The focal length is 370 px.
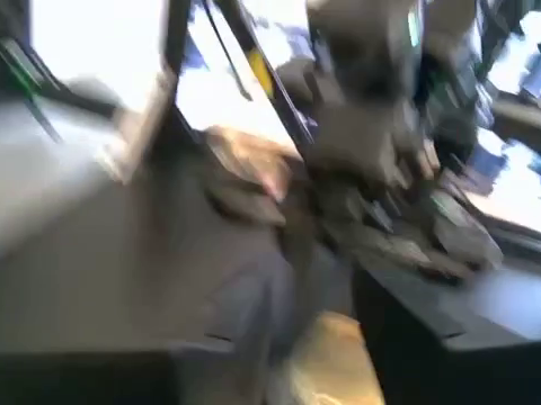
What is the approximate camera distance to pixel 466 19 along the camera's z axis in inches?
10.58

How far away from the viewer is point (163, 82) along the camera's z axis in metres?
0.43

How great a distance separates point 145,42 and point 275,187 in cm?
24.3

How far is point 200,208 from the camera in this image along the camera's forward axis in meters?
0.39

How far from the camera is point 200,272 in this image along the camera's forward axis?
0.31 m

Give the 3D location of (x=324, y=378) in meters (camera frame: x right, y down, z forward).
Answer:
(0.035, 0.117, 0.239)

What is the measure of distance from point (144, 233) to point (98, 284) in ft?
0.24

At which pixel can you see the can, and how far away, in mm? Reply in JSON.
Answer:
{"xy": [327, 360], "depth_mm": 252}

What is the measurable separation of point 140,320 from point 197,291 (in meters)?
0.05

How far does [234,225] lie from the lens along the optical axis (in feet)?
1.25

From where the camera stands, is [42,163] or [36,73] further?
[36,73]

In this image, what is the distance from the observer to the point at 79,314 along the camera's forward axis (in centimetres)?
24.5

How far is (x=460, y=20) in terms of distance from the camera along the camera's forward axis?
0.27 metres

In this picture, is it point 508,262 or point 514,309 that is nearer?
point 514,309

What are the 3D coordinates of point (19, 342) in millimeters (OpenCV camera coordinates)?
(-148, 83, 218)

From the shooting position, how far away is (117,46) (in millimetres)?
476

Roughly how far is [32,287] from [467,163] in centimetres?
44.8

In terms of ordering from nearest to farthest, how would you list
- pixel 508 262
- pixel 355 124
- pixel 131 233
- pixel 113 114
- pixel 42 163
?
1. pixel 355 124
2. pixel 131 233
3. pixel 42 163
4. pixel 508 262
5. pixel 113 114
